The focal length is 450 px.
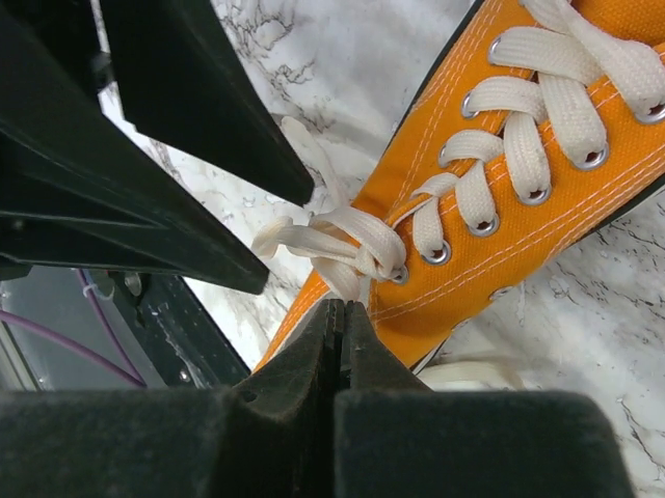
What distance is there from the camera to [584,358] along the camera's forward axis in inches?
6.73

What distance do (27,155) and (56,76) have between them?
3.5 cm

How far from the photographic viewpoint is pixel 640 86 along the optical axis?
0.099m

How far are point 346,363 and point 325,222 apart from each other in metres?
0.073

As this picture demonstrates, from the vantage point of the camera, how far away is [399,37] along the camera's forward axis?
195mm

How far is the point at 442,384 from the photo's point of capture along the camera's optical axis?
0.719ft

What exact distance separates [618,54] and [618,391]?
0.417 feet

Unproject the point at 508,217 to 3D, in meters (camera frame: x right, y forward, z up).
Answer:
(0.051, 0.127, 0.009)

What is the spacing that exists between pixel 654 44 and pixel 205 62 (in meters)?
0.119

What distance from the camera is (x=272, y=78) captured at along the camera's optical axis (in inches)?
9.99

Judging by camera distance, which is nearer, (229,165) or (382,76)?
(229,165)

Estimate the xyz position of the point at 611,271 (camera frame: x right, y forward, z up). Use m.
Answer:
(0.102, 0.157, -0.008)

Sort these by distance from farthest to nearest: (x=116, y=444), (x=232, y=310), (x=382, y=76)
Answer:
(x=232, y=310)
(x=382, y=76)
(x=116, y=444)

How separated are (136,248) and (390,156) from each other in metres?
0.093

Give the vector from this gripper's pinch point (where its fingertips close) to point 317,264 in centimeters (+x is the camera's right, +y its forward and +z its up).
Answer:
(-1.0, 1.1, 1.4)

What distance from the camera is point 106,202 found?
0.128 metres

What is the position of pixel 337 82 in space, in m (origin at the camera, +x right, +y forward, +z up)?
(0.003, 0.224, 0.083)

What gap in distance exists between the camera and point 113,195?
0.406 ft

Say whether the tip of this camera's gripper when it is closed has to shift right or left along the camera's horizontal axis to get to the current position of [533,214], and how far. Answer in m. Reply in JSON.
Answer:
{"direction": "right", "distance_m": 0.053}

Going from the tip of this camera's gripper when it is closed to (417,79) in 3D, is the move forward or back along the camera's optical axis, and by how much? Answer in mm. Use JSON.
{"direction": "forward", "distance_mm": 44}

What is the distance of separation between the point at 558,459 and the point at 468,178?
0.348 ft

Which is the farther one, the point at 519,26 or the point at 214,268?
the point at 214,268

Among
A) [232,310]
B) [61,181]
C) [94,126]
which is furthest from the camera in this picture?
[232,310]

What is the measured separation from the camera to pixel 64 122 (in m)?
0.101

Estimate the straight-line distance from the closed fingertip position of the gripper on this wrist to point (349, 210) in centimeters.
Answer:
3.3

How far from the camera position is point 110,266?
0.145 m

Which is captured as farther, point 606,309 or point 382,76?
point 382,76
